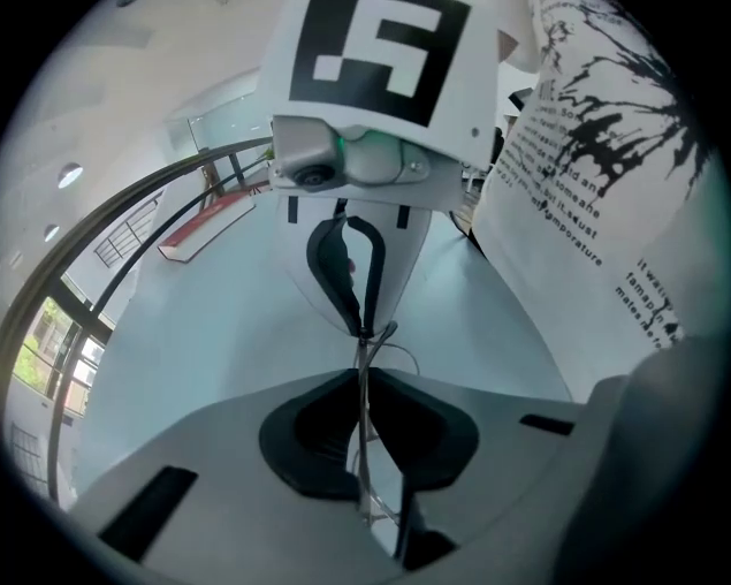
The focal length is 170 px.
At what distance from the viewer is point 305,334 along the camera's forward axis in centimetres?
17.8

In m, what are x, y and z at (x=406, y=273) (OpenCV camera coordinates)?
(0.030, -0.014, 0.122)

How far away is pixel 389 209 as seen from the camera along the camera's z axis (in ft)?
0.350

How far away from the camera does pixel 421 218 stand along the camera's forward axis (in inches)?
4.22

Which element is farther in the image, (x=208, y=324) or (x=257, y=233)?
(x=257, y=233)

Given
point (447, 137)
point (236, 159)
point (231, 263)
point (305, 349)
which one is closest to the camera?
point (447, 137)

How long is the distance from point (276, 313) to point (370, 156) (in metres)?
0.191

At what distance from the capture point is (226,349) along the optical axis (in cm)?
16.6

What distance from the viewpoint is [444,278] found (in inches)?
8.58

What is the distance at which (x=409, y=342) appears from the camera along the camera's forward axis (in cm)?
16.6

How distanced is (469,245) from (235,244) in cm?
46.7

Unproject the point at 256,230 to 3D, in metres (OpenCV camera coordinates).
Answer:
(-0.256, -0.144, 0.351)

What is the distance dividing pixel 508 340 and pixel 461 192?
16.0 centimetres

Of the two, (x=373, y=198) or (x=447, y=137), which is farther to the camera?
(x=373, y=198)

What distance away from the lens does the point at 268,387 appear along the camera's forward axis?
14.1 centimetres

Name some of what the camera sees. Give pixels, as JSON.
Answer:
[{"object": "glasses", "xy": [367, 348]}]

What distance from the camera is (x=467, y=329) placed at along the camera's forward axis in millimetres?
168

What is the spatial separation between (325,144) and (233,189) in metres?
1.309
